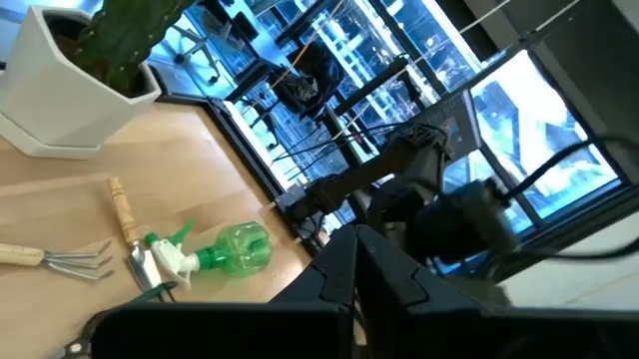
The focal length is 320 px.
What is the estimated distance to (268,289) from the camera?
0.597 m

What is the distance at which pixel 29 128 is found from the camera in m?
0.369

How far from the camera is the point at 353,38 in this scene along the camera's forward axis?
326.1cm

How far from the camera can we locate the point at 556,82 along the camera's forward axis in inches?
110.72

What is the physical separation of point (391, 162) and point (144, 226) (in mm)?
422

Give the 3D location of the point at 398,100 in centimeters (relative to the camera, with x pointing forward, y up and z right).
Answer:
(317.4, 81.2, 75.2)

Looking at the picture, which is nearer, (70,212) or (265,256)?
(70,212)

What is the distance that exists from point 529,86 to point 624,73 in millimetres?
667

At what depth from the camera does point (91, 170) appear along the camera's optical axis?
1.443 feet

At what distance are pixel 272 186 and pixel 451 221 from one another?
615 mm

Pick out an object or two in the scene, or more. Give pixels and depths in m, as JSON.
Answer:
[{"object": "fork", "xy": [60, 260], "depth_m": 0.338}]

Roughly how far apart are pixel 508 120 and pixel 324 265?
353.8cm

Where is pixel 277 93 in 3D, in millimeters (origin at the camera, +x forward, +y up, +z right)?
(3168, 878, -444)

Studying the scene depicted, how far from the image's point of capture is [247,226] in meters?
0.522

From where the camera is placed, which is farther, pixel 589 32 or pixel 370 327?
pixel 589 32

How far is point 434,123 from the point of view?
1.350m

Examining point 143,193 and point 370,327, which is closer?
point 370,327

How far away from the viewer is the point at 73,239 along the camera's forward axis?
36.6 centimetres
